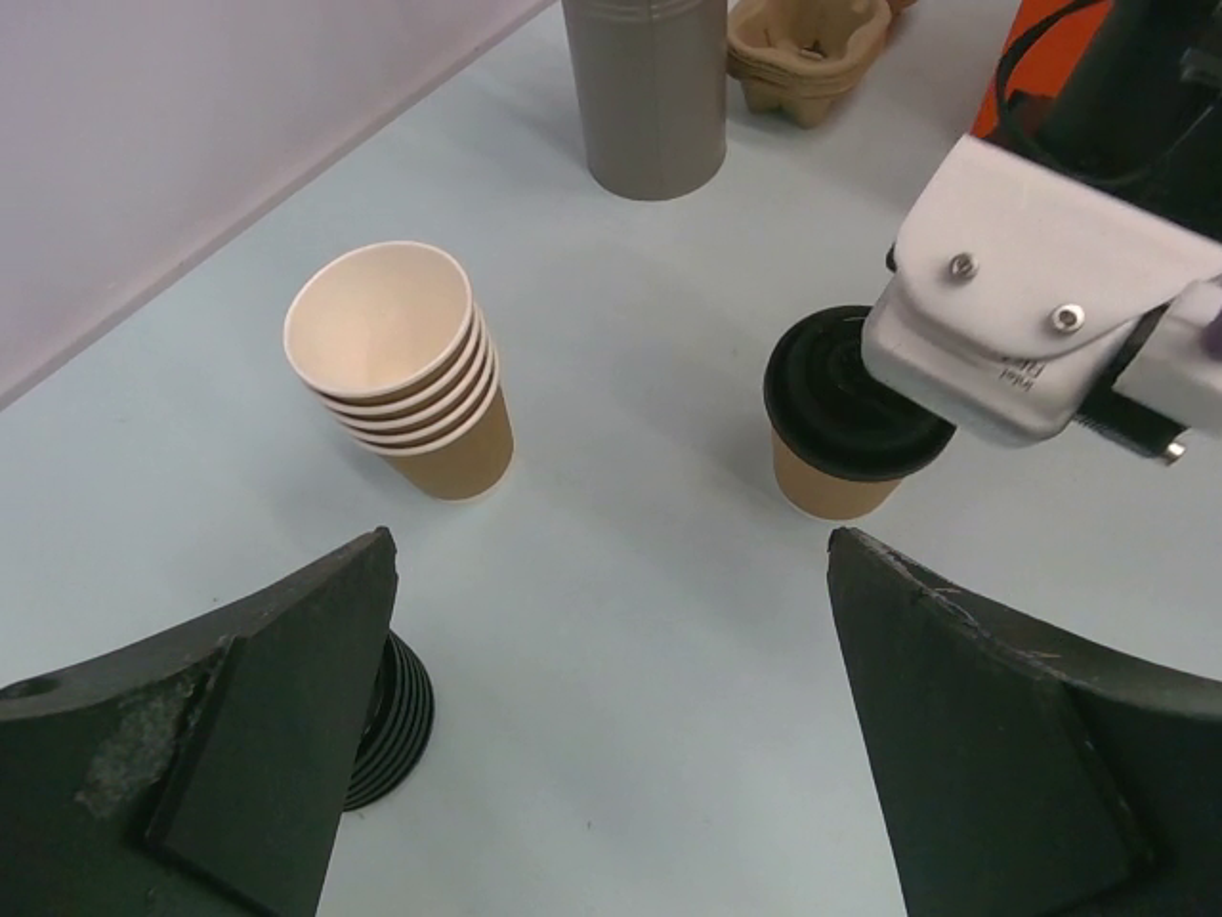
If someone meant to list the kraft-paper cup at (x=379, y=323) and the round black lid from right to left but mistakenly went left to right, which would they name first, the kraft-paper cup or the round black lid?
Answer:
The kraft-paper cup
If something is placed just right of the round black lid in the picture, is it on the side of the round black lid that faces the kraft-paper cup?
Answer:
No
